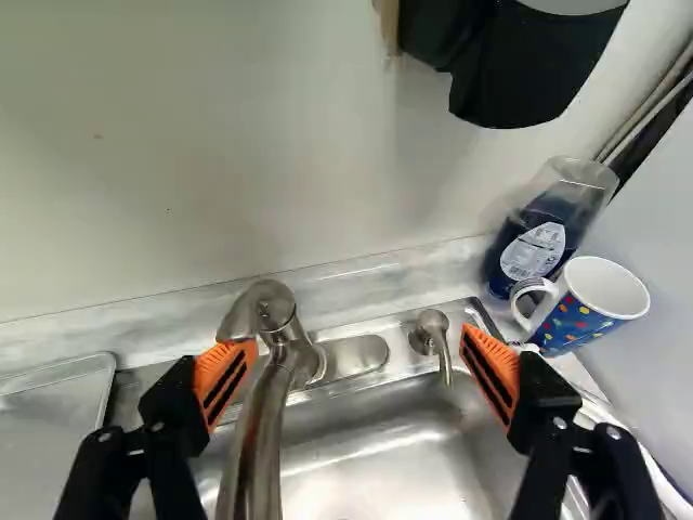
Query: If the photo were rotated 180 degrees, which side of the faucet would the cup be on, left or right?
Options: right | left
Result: left
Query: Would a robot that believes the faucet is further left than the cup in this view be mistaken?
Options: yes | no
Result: no
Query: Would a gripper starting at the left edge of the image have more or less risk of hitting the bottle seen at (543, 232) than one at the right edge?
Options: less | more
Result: less
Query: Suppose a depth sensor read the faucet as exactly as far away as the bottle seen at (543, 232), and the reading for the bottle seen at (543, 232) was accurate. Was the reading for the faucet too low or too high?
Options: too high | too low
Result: too high
